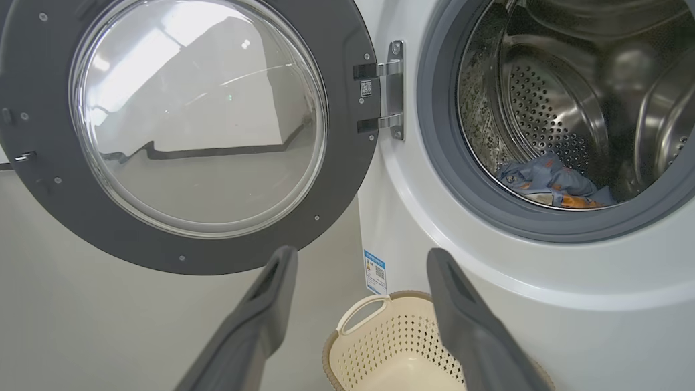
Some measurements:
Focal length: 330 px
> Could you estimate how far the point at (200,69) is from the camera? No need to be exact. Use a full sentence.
Along the camera's viewing axis, the point at (200,69) is 35 cm out.
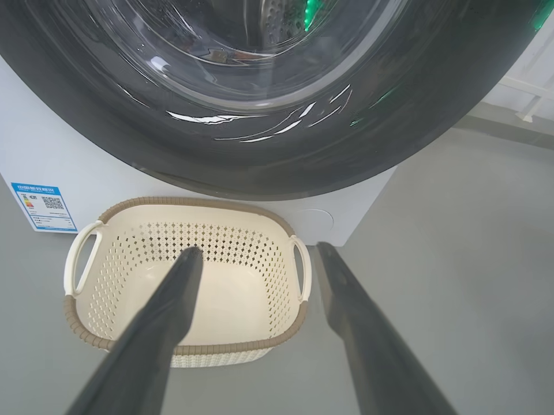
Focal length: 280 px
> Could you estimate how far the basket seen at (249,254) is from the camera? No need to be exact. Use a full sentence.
Along the camera's viewing axis, the basket seen at (249,254) is 49 cm out.
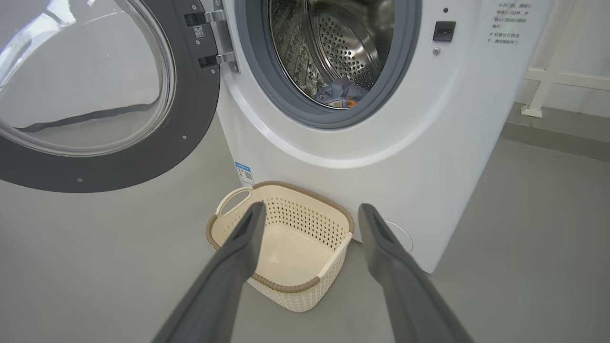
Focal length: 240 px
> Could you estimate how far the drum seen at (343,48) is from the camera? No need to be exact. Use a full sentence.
Along the camera's viewing axis, the drum seen at (343,48) is 66 cm out.
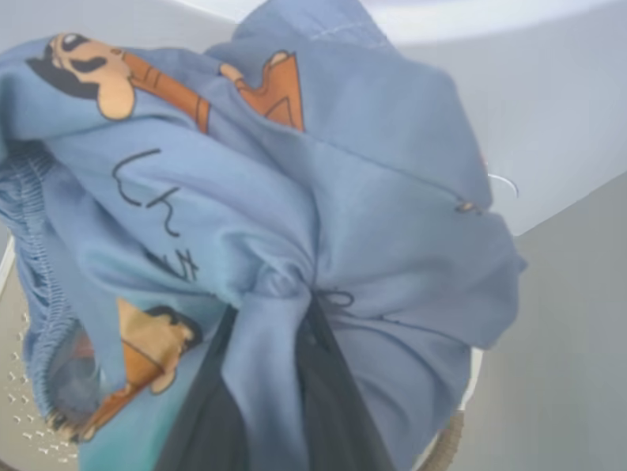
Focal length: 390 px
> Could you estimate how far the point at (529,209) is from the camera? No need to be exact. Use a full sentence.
Along the camera's viewing axis, the point at (529,209) is 38 cm out.
